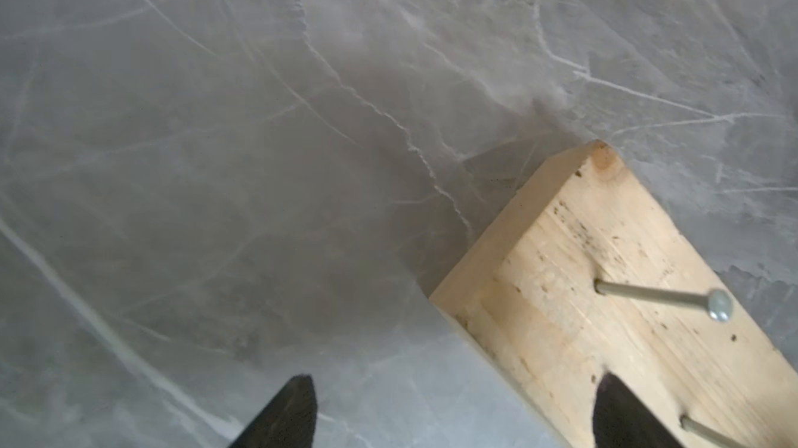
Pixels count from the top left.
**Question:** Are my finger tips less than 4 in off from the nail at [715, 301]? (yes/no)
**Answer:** Yes

